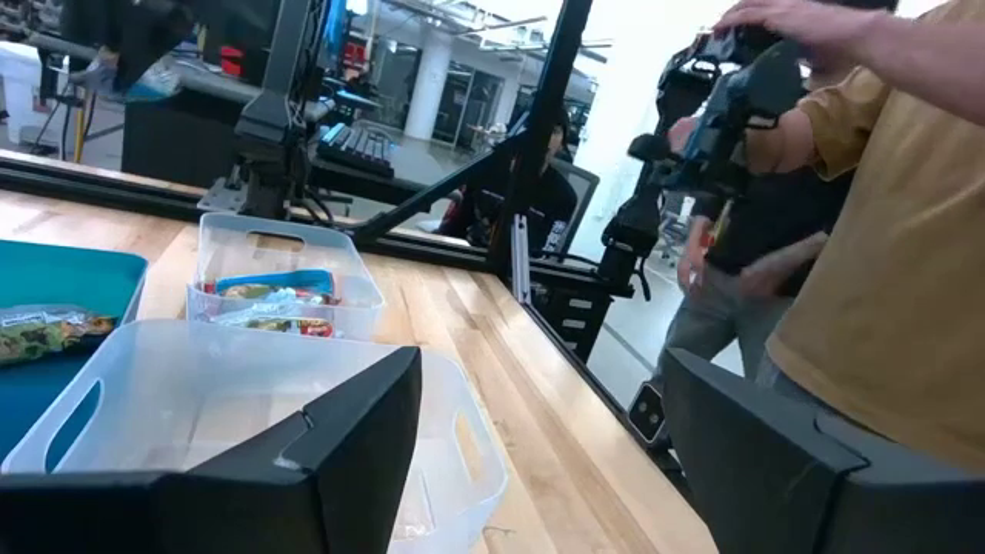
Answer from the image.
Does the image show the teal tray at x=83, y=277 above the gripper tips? Yes.
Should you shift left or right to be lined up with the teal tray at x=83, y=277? Confirmed: left.
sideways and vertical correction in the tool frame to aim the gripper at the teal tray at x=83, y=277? Go 0.322 m left and 0.068 m down.
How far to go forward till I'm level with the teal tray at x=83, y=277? About 0.252 m, forward only.
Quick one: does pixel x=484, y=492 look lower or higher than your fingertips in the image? Pixel x=484, y=492 is lower in the image.
